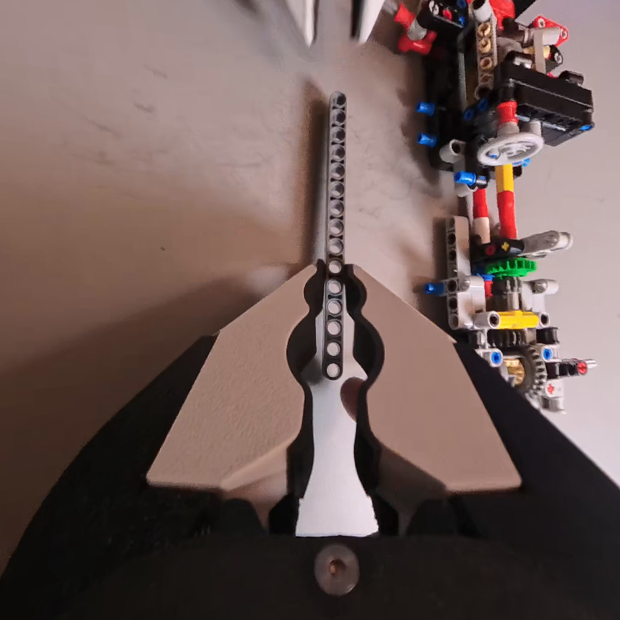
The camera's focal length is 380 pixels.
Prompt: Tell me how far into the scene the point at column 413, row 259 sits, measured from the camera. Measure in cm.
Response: 17.9 cm.

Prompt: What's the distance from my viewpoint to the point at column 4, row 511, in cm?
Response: 12.2 cm.

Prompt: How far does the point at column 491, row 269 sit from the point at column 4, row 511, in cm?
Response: 19.5 cm.

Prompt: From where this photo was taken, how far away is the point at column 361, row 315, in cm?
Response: 10.4 cm.

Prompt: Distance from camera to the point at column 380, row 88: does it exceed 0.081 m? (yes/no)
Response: Yes.

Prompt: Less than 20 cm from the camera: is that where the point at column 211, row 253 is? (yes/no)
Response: Yes.

